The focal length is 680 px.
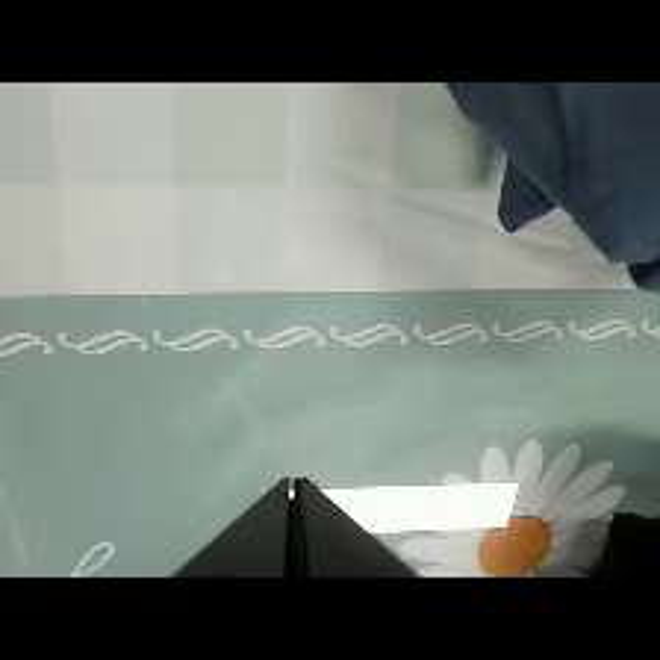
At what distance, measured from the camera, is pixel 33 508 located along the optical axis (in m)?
0.30

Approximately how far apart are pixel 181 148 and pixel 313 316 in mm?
85

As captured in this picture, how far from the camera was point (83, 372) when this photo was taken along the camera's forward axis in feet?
0.90

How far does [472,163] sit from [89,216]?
5.92 inches

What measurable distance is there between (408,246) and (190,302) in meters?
0.09

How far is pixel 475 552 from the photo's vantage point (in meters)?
0.35

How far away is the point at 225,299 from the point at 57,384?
77mm

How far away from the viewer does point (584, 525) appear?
357mm

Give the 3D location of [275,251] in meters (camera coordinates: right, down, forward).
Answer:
(-0.004, -0.046, 0.269)

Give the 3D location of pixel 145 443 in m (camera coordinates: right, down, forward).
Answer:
(-0.061, 0.033, 0.294)

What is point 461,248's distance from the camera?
0.926ft

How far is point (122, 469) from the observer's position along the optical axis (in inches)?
11.71

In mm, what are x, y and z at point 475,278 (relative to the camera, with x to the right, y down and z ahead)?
(81, -38, 289)

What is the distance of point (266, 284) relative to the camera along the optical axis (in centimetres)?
27.4

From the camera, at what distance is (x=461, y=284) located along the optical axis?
0.29 metres

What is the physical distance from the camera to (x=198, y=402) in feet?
0.95

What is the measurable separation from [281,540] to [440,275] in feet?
0.55

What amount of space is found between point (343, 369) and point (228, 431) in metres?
0.06
